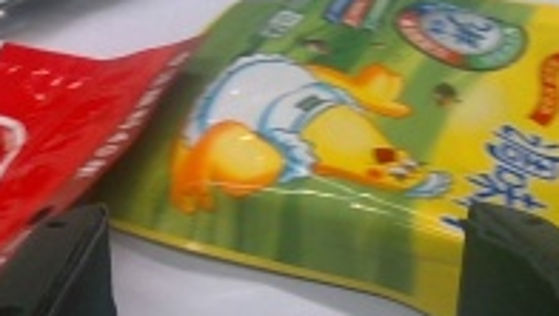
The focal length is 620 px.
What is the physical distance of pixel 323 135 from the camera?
16.8 centimetres

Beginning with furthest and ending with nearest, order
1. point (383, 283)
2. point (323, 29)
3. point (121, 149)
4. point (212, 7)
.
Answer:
point (212, 7) > point (323, 29) > point (121, 149) > point (383, 283)

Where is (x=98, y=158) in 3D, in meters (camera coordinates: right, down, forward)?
(-0.051, 0.000, 0.170)

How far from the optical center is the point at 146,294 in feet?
0.539

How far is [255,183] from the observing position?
0.527 feet

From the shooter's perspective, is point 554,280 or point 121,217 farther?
point 121,217

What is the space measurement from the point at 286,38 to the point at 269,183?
2.44 inches

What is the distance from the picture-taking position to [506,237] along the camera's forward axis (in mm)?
87

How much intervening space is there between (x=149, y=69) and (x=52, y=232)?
11.7 centimetres

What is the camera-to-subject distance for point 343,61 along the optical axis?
0.632 ft

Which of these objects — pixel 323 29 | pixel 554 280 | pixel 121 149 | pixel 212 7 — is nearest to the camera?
pixel 554 280

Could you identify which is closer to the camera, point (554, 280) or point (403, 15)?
point (554, 280)

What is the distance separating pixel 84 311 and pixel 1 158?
0.126 meters

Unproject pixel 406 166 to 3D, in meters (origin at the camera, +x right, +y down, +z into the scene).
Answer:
(0.032, 0.002, 0.162)

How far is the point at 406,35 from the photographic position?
0.205m

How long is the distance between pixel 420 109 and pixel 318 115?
30 millimetres

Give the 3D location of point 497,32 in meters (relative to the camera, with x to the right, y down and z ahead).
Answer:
(0.070, -0.040, 0.211)

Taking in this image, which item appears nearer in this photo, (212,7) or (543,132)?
(543,132)

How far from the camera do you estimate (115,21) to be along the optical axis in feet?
0.863

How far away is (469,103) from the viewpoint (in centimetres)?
18.5

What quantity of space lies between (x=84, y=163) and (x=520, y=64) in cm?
13.5

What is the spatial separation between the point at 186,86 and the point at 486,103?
3.49 inches

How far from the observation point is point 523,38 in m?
0.209
